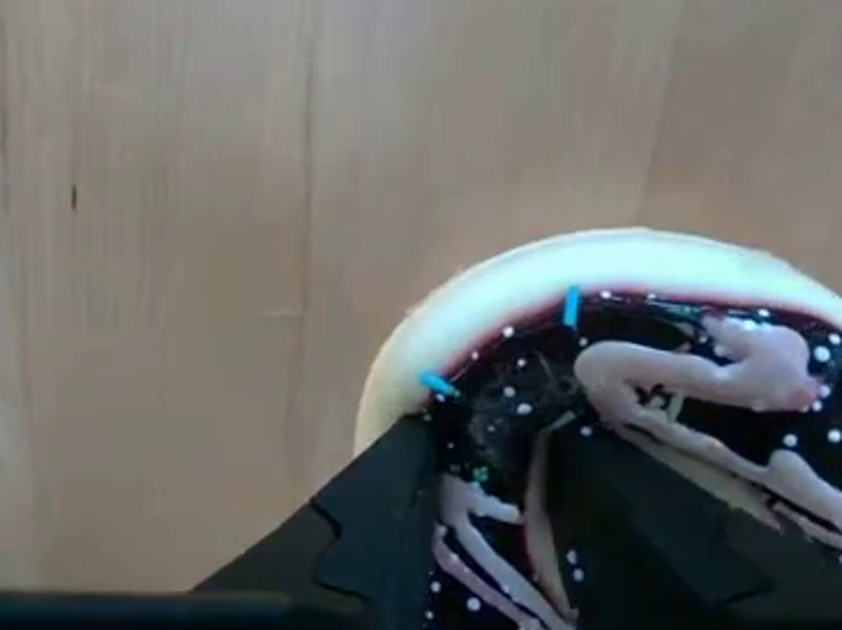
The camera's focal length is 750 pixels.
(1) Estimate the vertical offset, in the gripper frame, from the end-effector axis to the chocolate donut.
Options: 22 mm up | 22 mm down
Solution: 22 mm up
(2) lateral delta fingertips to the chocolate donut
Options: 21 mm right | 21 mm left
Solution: 21 mm right
